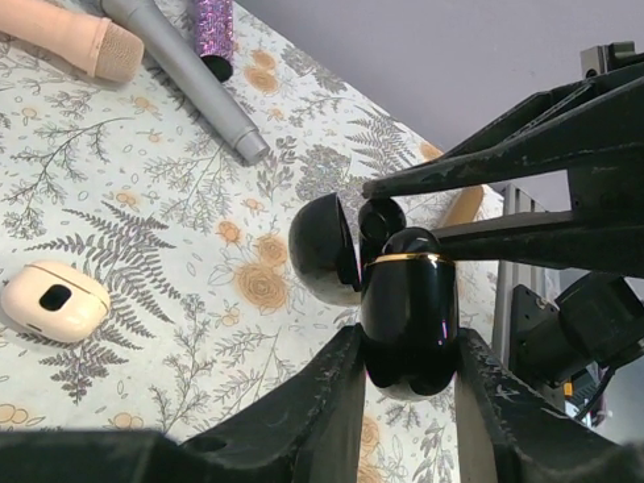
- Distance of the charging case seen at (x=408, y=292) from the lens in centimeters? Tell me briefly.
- The charging case seen at (x=408, y=292) is at a depth of 12.0cm.
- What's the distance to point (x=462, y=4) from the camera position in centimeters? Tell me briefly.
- The depth of point (x=462, y=4) is 68.2cm.
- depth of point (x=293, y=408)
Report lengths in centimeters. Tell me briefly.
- Along the camera's viewing axis, point (x=293, y=408) is 9.0cm out.
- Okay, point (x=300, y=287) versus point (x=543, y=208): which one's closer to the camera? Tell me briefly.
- Depth-wise, of point (x=300, y=287) and point (x=543, y=208), the nearer is point (x=300, y=287).
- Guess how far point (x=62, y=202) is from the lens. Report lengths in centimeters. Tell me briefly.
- Point (x=62, y=202) appears at a camera distance of 43.6cm.
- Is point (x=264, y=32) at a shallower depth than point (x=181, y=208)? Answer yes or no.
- no
